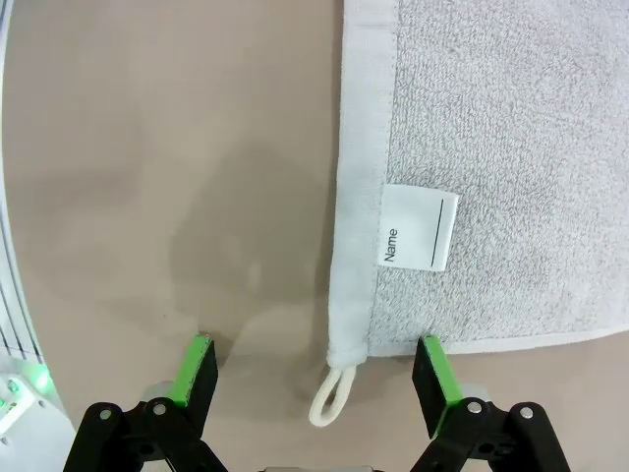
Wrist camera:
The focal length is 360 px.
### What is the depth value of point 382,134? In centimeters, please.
Estimated at 11.7 cm.

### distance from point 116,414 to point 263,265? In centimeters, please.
7.4 cm

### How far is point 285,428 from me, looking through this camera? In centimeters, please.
Roughly 15.8 cm.

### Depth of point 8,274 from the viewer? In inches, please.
Roughly 10.8 in.

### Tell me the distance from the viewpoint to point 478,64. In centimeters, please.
The depth is 10.9 cm.

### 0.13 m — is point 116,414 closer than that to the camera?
Yes.

